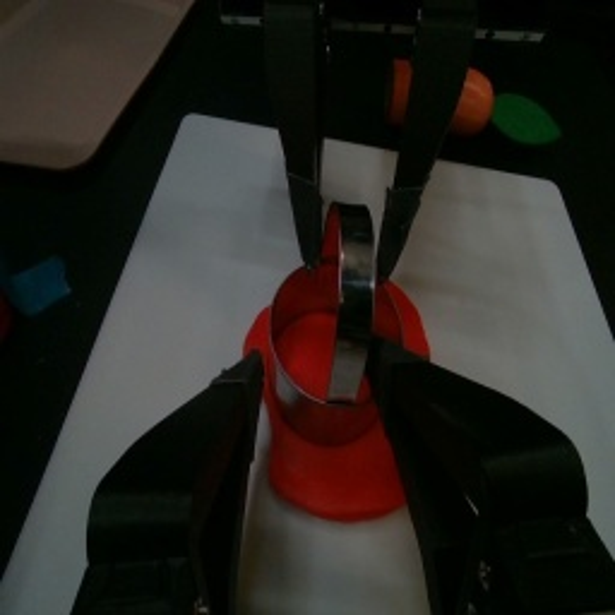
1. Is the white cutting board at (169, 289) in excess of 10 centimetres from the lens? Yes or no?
Yes.
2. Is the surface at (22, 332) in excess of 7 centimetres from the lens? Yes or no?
Yes.
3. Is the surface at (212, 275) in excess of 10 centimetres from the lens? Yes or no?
Yes.
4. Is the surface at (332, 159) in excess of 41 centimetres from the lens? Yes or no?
No.
